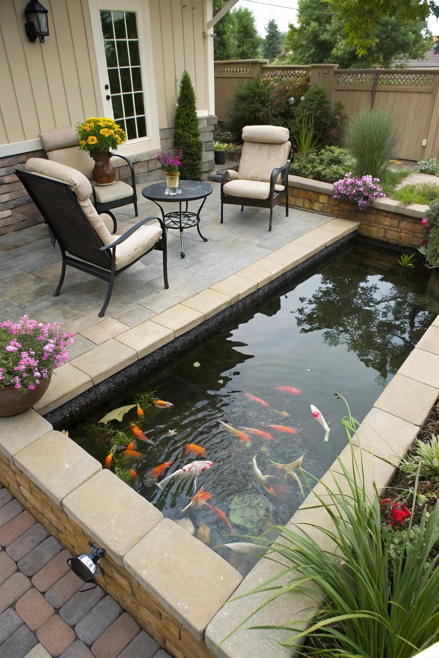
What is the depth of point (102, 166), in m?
5.039
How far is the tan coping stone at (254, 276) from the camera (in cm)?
413.7
